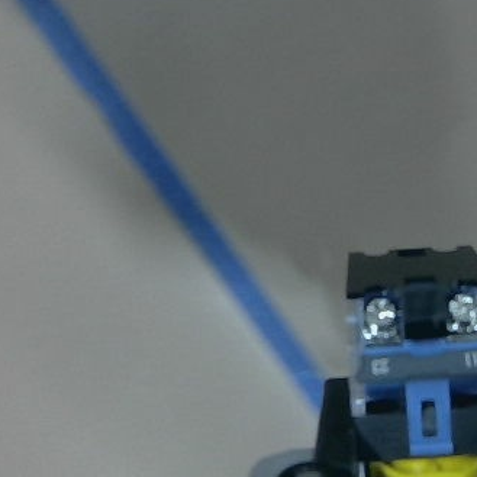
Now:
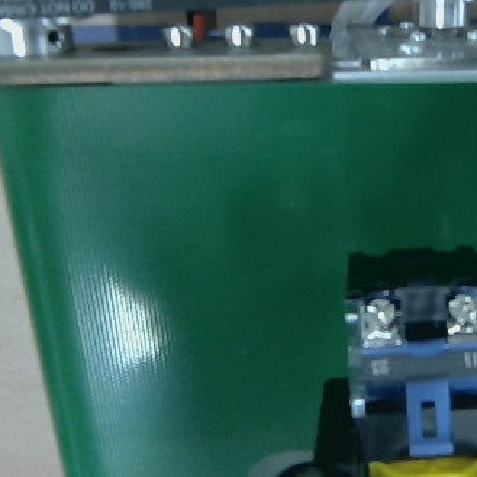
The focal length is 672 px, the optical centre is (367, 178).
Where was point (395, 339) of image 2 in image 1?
moved
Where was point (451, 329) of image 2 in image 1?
moved
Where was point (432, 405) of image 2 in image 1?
moved
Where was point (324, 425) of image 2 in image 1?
on the gripper
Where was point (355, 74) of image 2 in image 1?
out of view
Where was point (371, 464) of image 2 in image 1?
moved
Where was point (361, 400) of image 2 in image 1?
moved
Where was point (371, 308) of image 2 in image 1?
moved
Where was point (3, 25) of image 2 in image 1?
out of view
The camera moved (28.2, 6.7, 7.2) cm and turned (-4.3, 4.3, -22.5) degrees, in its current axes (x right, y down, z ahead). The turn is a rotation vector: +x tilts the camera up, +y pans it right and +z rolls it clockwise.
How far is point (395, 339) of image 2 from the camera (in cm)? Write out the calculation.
In image 1: it moved, so can't triangulate
Estimated depth ≈ 13.5 cm
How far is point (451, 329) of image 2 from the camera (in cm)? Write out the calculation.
In image 1: it moved, so can't triangulate
Estimated depth ≈ 13.6 cm
